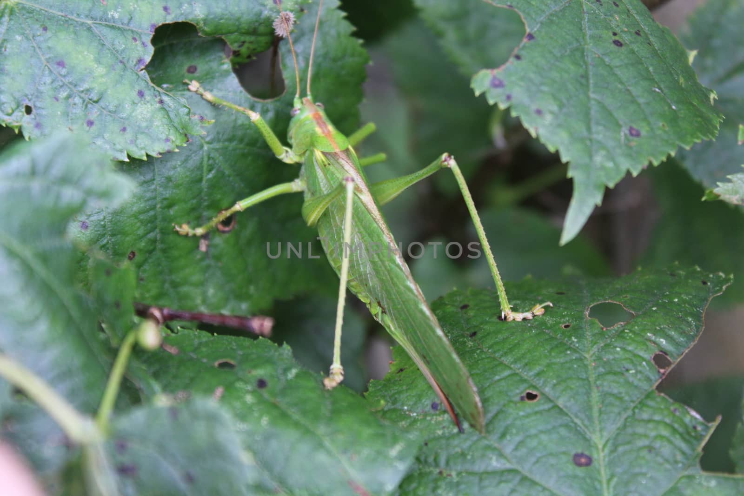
- the brown twig seen at (x=207, y=317) overall length: 2 centimeters
